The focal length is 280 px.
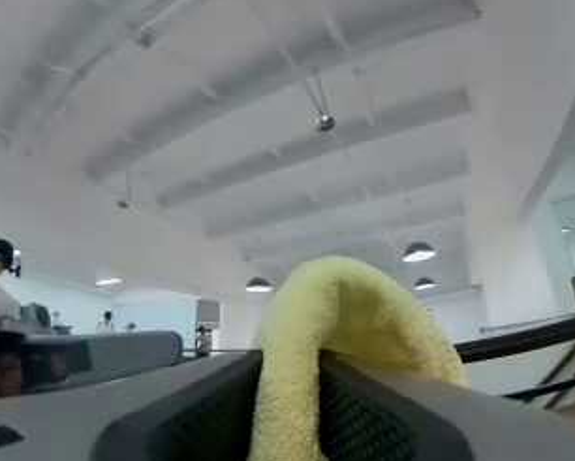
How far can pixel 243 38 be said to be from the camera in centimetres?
241.6

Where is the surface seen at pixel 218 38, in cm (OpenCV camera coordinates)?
(-68.3, -188.2, 238.7)

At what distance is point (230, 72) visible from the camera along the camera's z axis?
2788 mm

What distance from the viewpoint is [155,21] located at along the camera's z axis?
1831 mm

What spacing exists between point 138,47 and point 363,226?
536.2cm

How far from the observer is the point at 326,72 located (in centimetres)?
266.0

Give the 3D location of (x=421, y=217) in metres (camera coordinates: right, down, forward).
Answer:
(2.965, -0.264, 5.879)

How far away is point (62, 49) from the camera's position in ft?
6.531

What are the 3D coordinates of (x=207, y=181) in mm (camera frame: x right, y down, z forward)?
(-1420, -857, 4845)

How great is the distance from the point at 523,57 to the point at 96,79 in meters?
3.835

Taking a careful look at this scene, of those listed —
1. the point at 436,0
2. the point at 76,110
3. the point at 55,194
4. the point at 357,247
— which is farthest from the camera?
the point at 357,247

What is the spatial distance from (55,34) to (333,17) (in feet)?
8.710

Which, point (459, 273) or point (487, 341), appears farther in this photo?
point (459, 273)

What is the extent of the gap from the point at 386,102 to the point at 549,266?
288.9 cm

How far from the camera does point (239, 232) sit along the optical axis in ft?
19.925

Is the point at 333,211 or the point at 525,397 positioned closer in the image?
the point at 525,397

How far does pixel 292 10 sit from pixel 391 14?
3.148 ft

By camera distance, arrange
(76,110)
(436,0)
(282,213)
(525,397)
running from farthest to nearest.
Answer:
(282,213) > (76,110) > (436,0) > (525,397)

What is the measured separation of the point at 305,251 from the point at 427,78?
4844 mm

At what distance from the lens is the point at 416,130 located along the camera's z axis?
3708mm

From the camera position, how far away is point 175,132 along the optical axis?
3372mm

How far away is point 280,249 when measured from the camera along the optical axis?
6.935 m

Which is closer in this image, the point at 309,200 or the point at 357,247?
the point at 309,200
